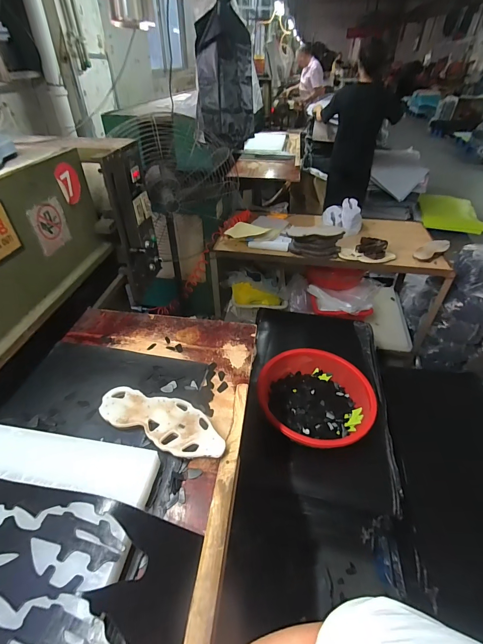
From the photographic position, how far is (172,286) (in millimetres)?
2114

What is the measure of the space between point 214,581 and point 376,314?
5.869 feet

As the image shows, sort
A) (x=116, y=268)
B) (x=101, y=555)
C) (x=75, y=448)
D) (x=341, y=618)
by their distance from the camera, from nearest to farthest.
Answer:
(x=341, y=618)
(x=101, y=555)
(x=75, y=448)
(x=116, y=268)

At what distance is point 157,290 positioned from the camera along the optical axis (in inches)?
83.16

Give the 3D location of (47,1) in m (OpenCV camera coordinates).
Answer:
(-1.156, -1.908, 1.851)

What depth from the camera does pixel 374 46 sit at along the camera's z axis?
183.1 centimetres

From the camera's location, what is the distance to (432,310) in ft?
5.395

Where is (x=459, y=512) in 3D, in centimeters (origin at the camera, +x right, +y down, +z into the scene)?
(102.8, 90.0, 146.7)

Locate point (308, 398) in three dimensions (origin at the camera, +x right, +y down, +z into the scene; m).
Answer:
(0.243, 0.278, 1.134)

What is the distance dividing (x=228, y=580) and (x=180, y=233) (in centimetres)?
160.0

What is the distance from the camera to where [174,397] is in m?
0.681

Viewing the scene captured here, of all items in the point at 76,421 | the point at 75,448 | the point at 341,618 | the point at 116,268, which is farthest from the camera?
the point at 116,268

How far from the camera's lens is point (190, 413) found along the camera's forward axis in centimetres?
62.4

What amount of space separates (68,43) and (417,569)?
3.232 metres

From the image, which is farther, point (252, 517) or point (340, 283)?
point (340, 283)

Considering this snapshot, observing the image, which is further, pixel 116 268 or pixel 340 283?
pixel 340 283

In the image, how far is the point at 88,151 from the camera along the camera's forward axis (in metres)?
0.862

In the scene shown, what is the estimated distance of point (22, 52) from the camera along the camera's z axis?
196.0 centimetres

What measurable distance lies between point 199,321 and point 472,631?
1.744 m

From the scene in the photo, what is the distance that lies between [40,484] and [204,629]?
1.047 ft

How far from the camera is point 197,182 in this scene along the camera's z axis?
144.4cm

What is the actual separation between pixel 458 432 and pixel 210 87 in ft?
6.368

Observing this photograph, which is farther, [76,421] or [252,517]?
[252,517]
